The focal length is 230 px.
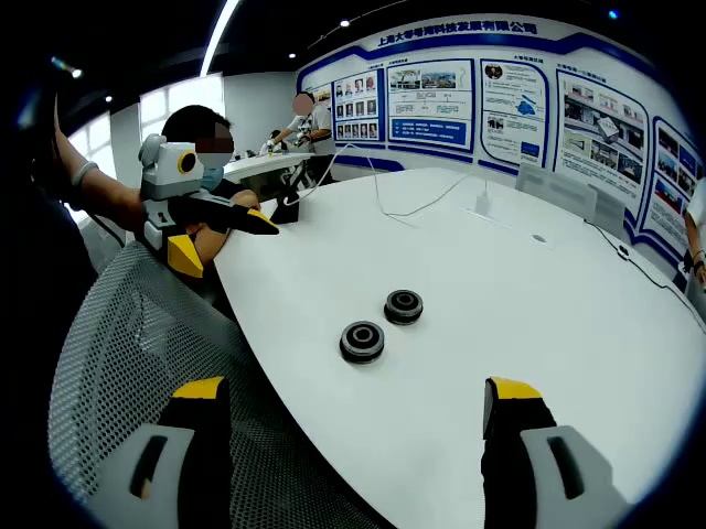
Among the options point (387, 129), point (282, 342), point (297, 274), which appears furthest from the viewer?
point (387, 129)

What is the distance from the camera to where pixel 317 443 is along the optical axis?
0.478ft

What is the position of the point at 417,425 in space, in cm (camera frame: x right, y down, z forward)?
(4.9, 12.5, 15.6)

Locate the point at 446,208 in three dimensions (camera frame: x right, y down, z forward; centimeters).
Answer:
(23.7, -16.9, 57.4)

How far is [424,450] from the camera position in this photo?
137 millimetres

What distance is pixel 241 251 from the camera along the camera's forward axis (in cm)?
40.8

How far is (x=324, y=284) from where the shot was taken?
318 mm

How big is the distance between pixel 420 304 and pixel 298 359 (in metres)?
0.144

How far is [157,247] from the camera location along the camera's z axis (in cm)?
16.0

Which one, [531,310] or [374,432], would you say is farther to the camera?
[531,310]

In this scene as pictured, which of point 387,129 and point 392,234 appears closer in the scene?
point 392,234

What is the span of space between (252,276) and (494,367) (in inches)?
13.80

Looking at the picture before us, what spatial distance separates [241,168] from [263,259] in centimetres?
176.9

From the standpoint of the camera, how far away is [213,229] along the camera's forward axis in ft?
0.745

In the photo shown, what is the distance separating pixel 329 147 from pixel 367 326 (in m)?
3.816

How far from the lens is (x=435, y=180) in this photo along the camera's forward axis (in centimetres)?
87.3

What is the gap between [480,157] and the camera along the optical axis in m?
1.874

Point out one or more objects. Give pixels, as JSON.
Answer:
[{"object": "mesh chair", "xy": [145, 365]}]
